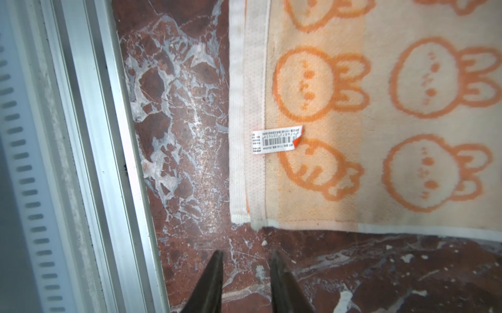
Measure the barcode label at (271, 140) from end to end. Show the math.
Real span ~ 3.7 cm
Edges: (251, 143), (299, 137)
Apparent span = sqrt((299 - 251)**2 + (143 - 137)**2) = 48 px
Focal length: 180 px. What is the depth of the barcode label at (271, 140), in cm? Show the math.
Distance from the camera = focal length * real span / apparent span = 180 * 3.7 / 48 = 13.9 cm
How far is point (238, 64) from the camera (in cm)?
13.6
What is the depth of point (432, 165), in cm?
12.4
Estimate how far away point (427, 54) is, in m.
0.118
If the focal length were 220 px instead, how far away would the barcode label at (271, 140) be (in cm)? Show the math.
Distance from the camera = focal length * real span / apparent span = 220 * 3.7 / 48 = 17.0 cm
